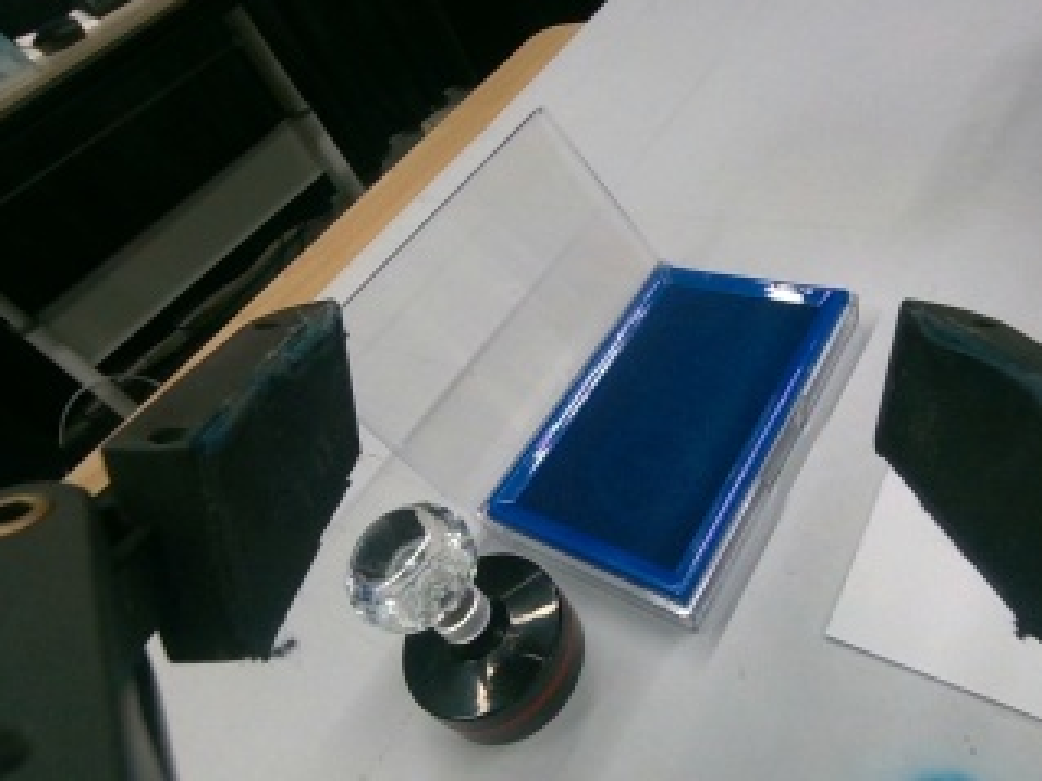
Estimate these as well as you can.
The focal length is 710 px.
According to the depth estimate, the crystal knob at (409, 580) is 17.0 cm from the camera.
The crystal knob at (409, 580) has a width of 3.1 cm.
